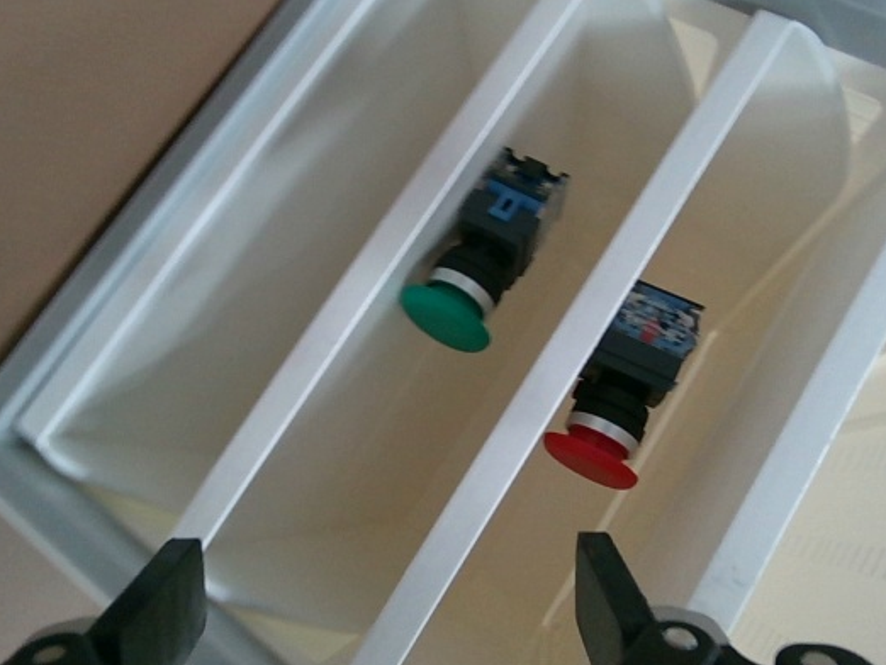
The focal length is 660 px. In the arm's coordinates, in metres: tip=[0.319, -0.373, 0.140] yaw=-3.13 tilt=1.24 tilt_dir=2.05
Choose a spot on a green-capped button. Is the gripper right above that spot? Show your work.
Green-capped button: pixel (481, 270)
Spot straight below the gripper: (20, 261)
Gap right in the image ≈ 0.102 m
Gap up in the image ≈ -0.040 m
Image right, in the arm's axes = (cos(yaw), sin(yaw)) = (cos(-3.13), sin(-3.13)) = (-1.000, -0.012)
Image up, in the arm's axes = (-sin(yaw), cos(yaw)) = (0.012, -1.000)
Move = gap right × image right + gap up × image up = 0.102 × (-1.000, -0.012) + (-0.040) × (0.012, -1.000) = (-0.102, 0.039) m
New position = tip + move = (0.319, -0.373) + (-0.102, 0.039) = (0.217, -0.334) m
Distance to move = √((-0.102)² + 0.039²) = 0.109 m
Lined up (within 0.02 m)? 0.109 ≥ 0.02, so no
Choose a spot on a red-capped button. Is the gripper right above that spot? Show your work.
Red-capped button: pixel (618, 394)
Spot straight below the gripper: (20, 261)
Gap right in the image ≈ 0.100 m
Gap up in the image ≈ -0.067 m
Image right, in the arm's axes = (cos(yaw), sin(yaw)) = (cos(-3.13), sin(-3.13)) = (-1.000, -0.012)
Image up, in the arm's axes = (-sin(yaw), cos(yaw)) = (0.012, -1.000)
Move = gap right × image right + gap up × image up = 0.100 × (-1.000, -0.012) + (-0.067) × (0.012, -1.000) = (-0.101, 0.066) m
New position = tip + move = (0.319, -0.373) + (-0.101, 0.066) = (0.218, -0.307) m
Distance to move = √((-0.101)² + 0.066²) = 0.121 m
Lined up (within 0.02 m)? 0.121 ≥ 0.02, so no
